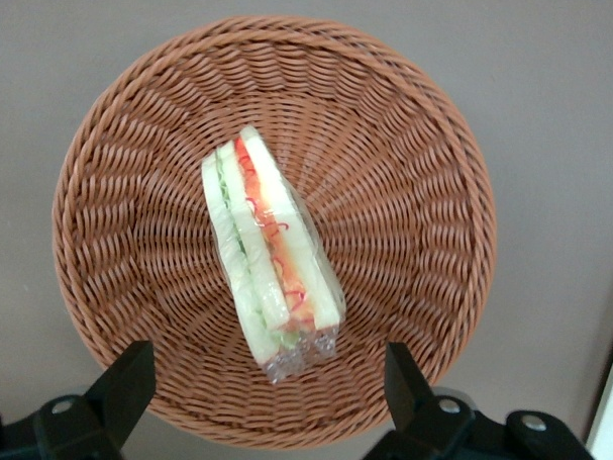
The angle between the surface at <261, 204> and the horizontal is 39 deg.
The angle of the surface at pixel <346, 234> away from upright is 86 deg.
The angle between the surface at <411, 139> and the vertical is 23 deg.
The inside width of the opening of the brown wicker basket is 0.272 meters.
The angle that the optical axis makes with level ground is 80 deg.
